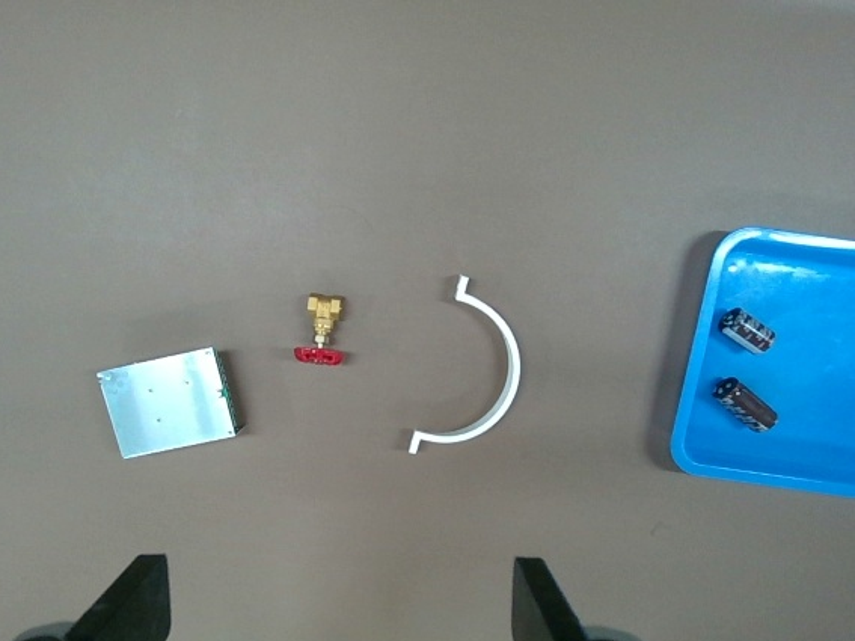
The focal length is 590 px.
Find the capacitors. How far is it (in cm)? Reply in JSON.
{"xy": [747, 403], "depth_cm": 61.5}
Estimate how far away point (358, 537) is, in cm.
67.9
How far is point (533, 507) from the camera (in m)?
0.667
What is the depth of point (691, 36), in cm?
58.1
